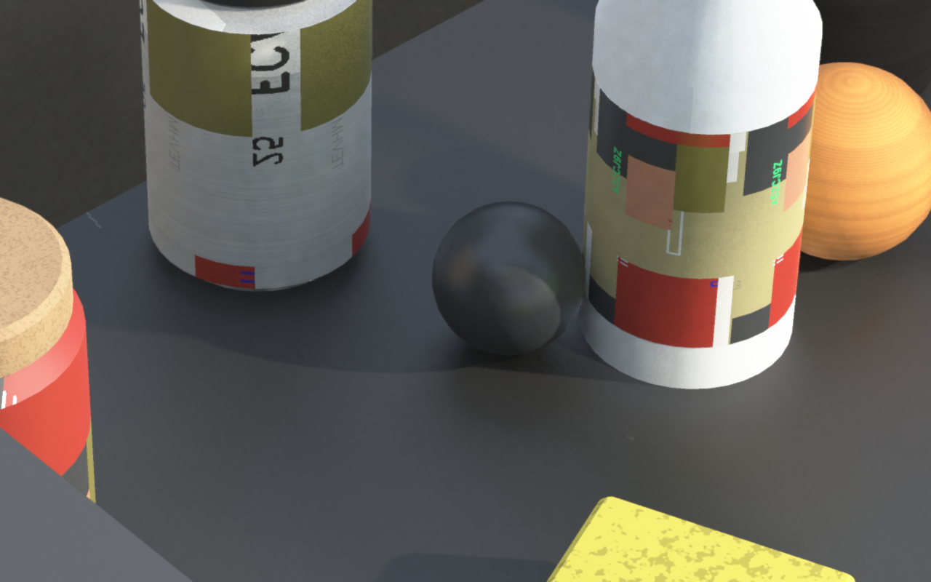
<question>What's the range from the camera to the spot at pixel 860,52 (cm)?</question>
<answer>112.3cm</answer>
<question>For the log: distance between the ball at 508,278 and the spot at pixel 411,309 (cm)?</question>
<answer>5.2cm</answer>
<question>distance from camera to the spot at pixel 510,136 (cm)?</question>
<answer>113.0cm</answer>
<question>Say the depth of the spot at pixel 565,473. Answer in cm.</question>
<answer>101.6cm</answer>
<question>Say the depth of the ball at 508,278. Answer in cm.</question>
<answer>102.4cm</answer>
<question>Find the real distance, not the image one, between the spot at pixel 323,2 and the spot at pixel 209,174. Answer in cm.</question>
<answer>6.2cm</answer>
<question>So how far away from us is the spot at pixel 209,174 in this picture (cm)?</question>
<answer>104.0cm</answer>
